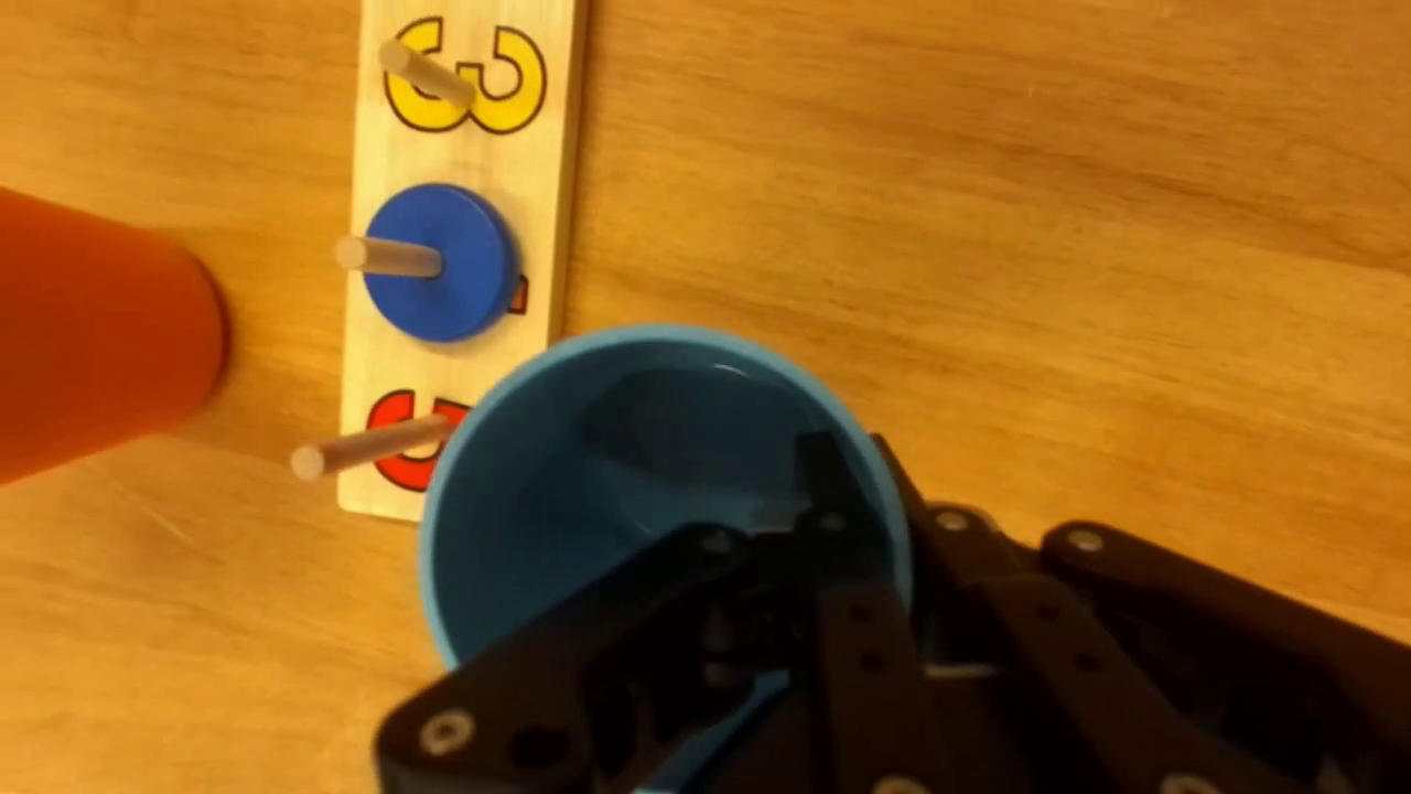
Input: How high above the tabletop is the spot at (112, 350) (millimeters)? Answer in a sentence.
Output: Measured up from the tabletop, the spot at (112, 350) is at 42 millimetres.
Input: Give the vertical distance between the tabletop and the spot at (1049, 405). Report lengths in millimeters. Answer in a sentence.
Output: Relative to the tabletop, the height of the spot at (1049, 405) is 0 millimetres.
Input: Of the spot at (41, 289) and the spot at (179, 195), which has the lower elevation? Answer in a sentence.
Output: The one that's lower is the spot at (179, 195).
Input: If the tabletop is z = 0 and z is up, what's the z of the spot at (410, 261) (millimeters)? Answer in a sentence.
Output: Measured up from the tabletop, the spot at (410, 261) is at 36 millimetres.
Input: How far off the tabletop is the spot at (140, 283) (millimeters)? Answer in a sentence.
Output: Relative to the tabletop, the height of the spot at (140, 283) is 31 millimetres.
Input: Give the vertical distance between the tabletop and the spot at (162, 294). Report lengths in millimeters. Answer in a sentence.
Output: Measured up from the tabletop, the spot at (162, 294) is at 24 millimetres.
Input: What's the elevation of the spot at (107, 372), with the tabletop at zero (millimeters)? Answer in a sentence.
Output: Relative to the tabletop, the height of the spot at (107, 372) is 44 millimetres.
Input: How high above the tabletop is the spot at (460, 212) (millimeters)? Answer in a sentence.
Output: Relative to the tabletop, the height of the spot at (460, 212) is 21 millimetres.
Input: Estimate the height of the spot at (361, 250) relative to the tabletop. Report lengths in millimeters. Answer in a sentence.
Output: The spot at (361, 250) is 53 millimetres above the tabletop.
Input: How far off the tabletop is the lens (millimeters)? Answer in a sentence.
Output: The camera is 209 millimetres above the tabletop.
